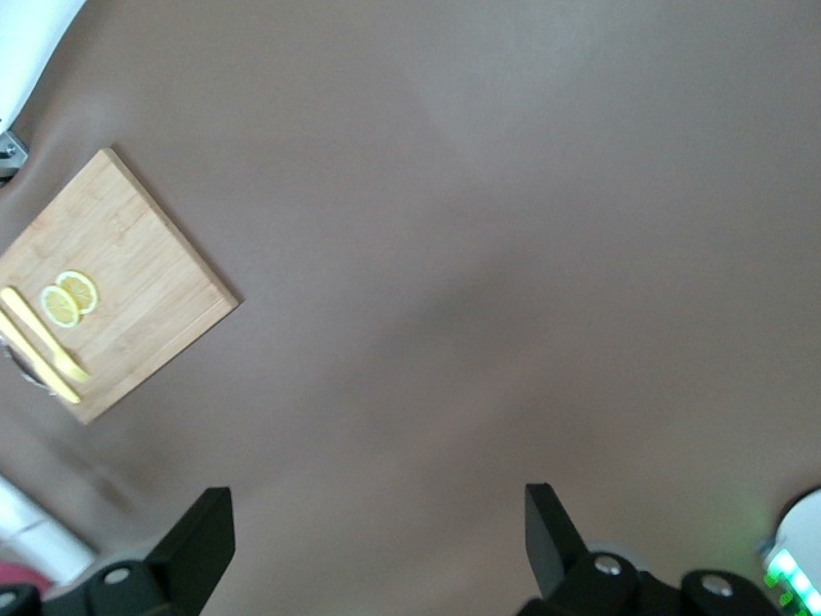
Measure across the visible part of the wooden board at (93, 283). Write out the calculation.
True size ≈ 24.0 cm
Edge pixels: (38, 216), (162, 366)
Apparent size = √((162 − 38)² + (366 − 216)²) = 195 px
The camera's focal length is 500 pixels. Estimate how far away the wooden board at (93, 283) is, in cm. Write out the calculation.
Depth = focal length × true size ÷ apparent size = 500 × 24.0 ÷ 195 = 61.5 cm
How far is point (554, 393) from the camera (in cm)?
59.3
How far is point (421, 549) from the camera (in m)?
0.710
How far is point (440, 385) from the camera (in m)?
0.616
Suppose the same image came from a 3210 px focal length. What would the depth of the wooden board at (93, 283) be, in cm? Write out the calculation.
Depth = focal length × true size ÷ apparent size = 3210 × 24.0 ÷ 195 = 395.1 cm
